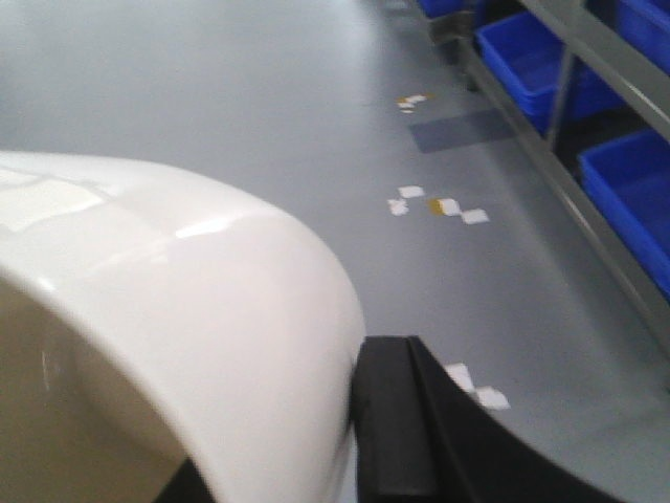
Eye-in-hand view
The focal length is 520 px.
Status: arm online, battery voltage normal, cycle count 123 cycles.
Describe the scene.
A large, glossy white curved object fills the lower left, close to the camera, with a dark part beside it. Behind it is a smooth grey floor with small white and yellowish patches on it. Blue bins sit on metal shelving along the right side.
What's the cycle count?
123 cycles
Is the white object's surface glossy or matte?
Glossy
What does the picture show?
A glossy white rounded object close to the camera, above a grey floor with blue bins on shelving to the right.
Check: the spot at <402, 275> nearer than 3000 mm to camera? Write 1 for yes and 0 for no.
1
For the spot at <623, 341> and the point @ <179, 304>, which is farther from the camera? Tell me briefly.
My answer is the spot at <623, 341>.
